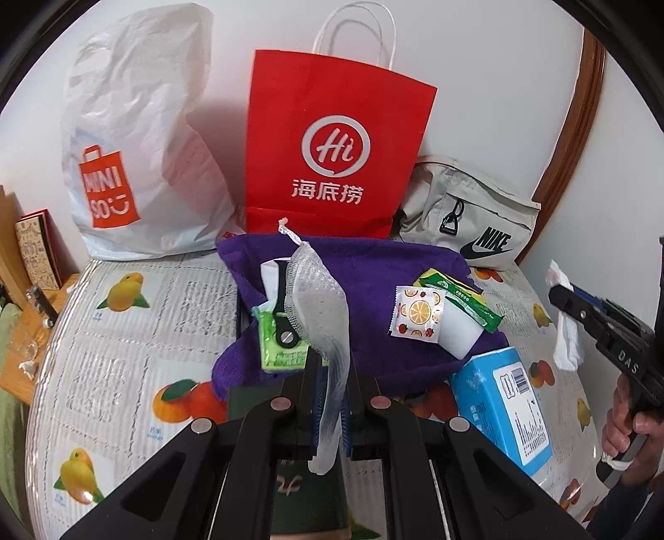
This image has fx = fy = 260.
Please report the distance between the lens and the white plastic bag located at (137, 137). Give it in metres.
0.162
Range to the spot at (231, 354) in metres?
0.205
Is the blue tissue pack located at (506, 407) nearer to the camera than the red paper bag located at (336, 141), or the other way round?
blue tissue pack
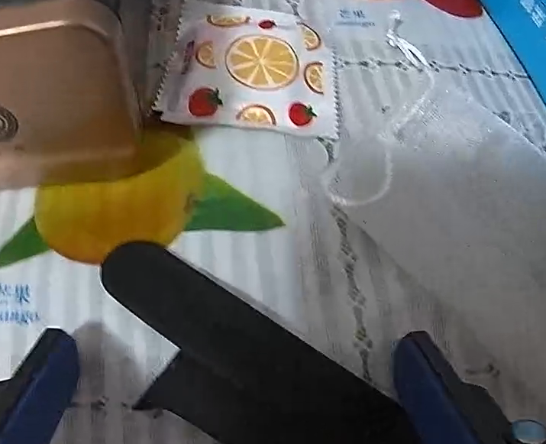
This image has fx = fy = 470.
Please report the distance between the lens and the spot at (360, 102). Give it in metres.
0.164
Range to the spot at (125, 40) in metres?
0.106
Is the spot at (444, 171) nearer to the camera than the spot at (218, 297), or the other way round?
spot at (218, 297)
